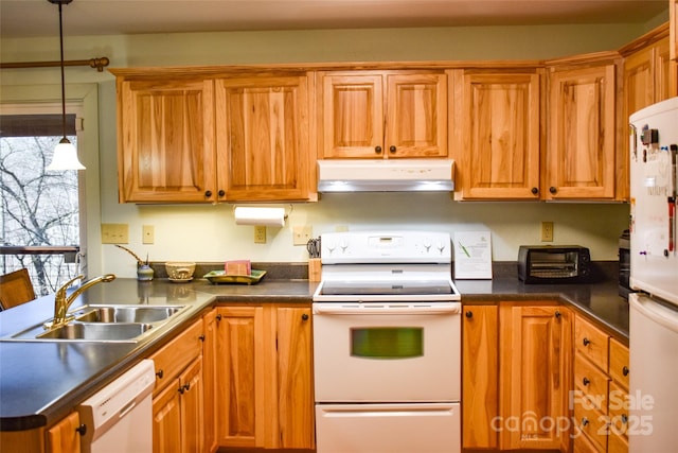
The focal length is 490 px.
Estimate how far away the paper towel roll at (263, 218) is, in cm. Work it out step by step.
Edge pixels: (234, 213), (286, 216)
Real size ≈ 29.3 cm
Size in the image = sqrt((286 - 234)^2 + (216 - 213)^2) = 52 px
Distance = focal length * real size / size in the image = 490 * 29.3 / 52 = 276.1 cm
